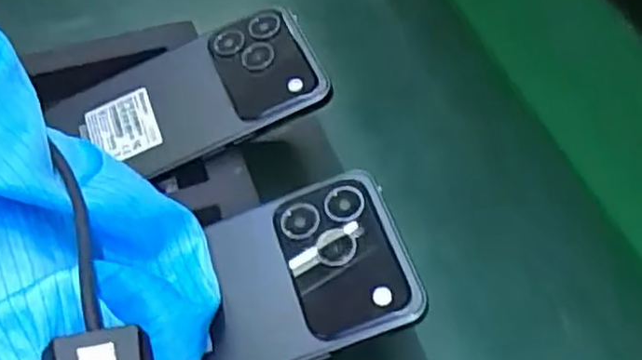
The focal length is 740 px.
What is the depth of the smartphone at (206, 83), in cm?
37.8
